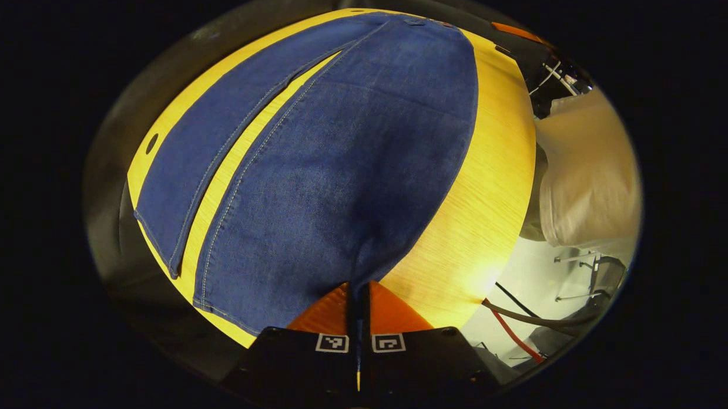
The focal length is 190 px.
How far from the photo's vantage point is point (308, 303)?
0.403ft

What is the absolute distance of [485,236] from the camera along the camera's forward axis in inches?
5.17

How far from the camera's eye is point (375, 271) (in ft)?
0.414

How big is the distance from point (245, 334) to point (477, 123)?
1.108 ft

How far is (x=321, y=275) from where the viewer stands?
0.126 meters

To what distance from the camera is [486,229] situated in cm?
13.2

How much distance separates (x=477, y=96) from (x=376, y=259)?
223mm

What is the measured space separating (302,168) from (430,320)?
0.575ft

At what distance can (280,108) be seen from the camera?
155 mm

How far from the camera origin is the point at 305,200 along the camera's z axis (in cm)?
13.4

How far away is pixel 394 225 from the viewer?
0.132m

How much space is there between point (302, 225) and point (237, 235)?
0.064 meters

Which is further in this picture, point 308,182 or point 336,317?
point 308,182

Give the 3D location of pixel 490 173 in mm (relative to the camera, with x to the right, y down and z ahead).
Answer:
(114, -33, 140)

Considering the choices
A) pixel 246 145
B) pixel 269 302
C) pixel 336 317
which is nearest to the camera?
pixel 336 317

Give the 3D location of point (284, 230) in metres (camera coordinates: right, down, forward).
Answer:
(-0.060, 0.022, 0.132)

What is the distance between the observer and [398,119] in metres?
0.145

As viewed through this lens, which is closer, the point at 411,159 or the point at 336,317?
the point at 336,317

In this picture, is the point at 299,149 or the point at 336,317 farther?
the point at 299,149

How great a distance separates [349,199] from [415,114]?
0.104 meters

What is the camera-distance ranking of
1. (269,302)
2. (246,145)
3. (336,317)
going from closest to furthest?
(336,317) → (269,302) → (246,145)

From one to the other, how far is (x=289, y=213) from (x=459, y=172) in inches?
5.53

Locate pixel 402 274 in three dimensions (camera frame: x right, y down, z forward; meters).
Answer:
(0.028, 0.058, 0.128)
